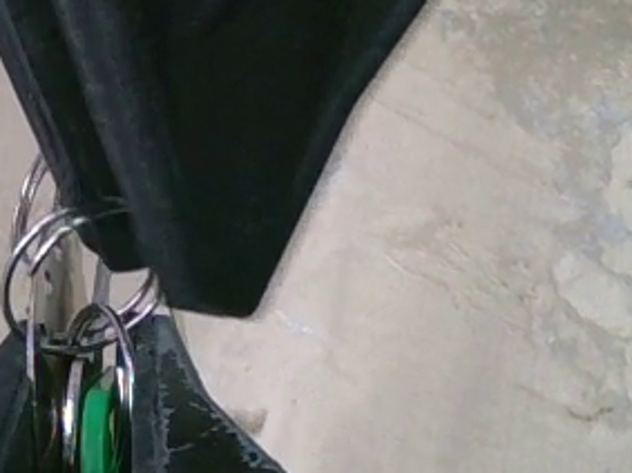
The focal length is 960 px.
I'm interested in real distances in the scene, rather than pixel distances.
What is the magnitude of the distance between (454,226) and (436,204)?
14mm

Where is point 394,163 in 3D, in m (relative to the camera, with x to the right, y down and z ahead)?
(0.035, -0.035, 0.470)

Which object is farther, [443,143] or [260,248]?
[443,143]

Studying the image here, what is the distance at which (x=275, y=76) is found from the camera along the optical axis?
102 mm

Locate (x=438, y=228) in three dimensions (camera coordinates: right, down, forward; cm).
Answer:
(5.3, -0.4, 44.7)

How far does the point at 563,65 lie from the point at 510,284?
123mm

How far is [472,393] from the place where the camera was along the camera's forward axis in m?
0.405

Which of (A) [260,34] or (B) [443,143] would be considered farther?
(B) [443,143]

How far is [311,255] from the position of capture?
45.0 centimetres

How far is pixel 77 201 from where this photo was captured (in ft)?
0.371

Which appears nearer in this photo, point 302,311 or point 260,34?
point 260,34

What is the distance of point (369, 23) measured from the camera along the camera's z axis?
10.6cm

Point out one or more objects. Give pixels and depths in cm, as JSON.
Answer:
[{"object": "green tag", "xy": [94, 447], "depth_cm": 11.4}]

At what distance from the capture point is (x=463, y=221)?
448 millimetres

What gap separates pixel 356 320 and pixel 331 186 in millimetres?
73

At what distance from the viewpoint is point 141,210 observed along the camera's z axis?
100 millimetres

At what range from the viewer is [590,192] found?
1.462 feet

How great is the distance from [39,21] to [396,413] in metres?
0.325
